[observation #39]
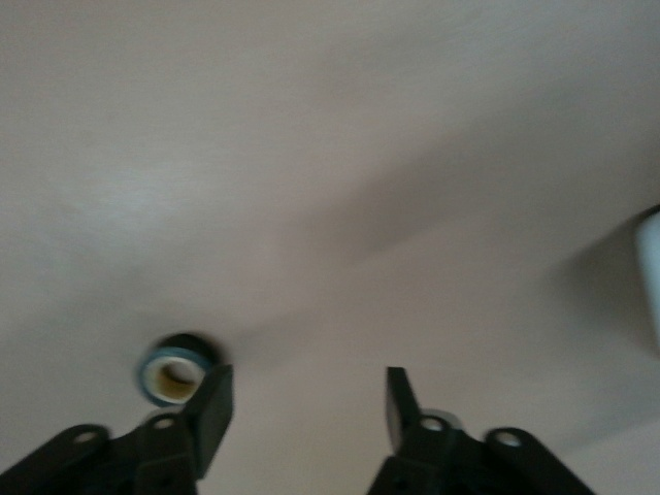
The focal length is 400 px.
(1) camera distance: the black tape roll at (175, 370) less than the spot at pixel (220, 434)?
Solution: No
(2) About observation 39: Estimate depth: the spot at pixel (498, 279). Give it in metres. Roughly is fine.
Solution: 0.28
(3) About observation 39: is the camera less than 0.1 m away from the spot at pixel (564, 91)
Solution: No
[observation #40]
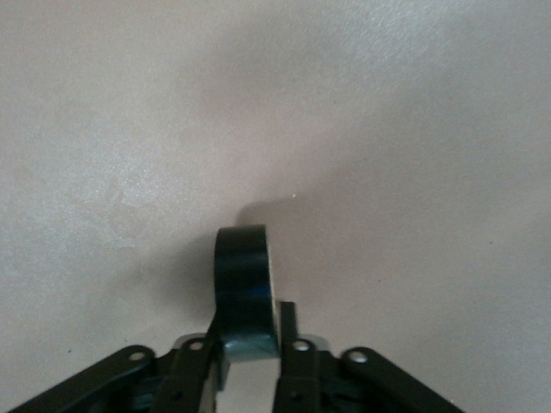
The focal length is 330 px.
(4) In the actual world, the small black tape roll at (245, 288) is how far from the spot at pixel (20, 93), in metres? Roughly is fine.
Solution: 0.12
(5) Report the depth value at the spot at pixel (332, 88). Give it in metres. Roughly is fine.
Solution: 0.14
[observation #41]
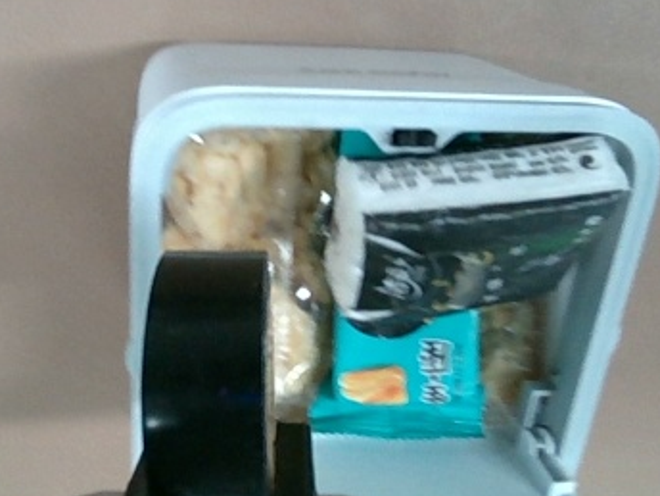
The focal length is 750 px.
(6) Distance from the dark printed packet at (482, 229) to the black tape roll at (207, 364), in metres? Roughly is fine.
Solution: 0.09
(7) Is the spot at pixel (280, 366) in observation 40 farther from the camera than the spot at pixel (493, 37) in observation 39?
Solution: No
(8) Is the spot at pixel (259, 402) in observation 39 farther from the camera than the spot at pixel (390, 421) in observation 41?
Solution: Yes
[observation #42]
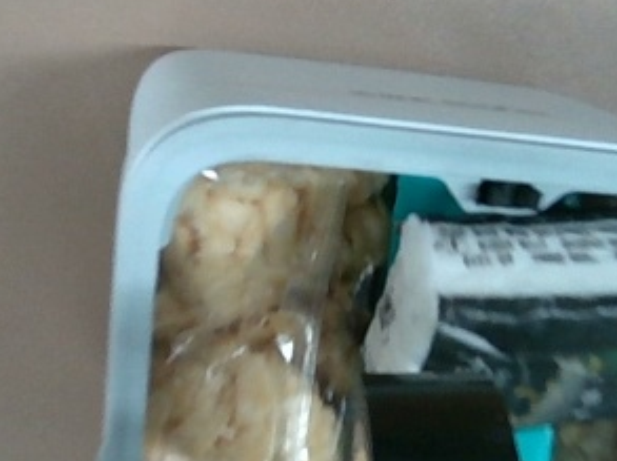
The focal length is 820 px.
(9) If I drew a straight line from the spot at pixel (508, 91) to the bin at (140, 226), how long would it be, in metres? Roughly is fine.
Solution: 0.14
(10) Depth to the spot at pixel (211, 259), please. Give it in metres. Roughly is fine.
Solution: 0.18
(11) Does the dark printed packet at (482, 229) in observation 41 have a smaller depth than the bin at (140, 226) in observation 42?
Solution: No
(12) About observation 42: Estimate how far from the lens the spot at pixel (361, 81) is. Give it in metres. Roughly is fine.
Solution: 0.22
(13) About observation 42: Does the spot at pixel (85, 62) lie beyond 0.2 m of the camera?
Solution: Yes
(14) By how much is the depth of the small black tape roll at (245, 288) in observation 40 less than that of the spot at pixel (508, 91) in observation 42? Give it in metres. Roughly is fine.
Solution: 0.12
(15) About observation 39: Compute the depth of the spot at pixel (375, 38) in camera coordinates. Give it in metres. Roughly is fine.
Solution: 0.23
